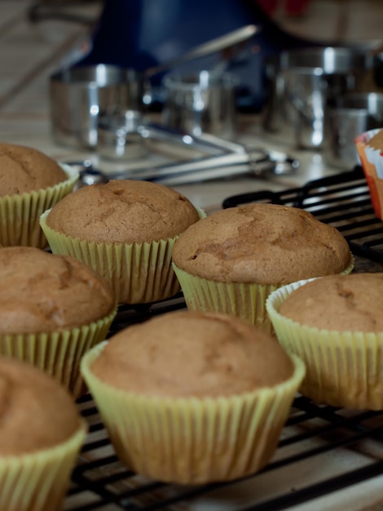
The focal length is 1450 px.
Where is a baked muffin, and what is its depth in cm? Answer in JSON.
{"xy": [192, 396], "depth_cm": 45.3}
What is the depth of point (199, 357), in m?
0.462
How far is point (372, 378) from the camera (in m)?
0.507
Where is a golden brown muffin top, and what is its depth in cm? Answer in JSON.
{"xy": [192, 357], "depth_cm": 46.2}
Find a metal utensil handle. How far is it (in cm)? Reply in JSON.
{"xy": [206, 48], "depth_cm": 101.0}
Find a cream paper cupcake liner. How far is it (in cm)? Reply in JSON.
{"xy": [193, 428], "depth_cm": 45.7}
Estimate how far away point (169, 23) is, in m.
1.019
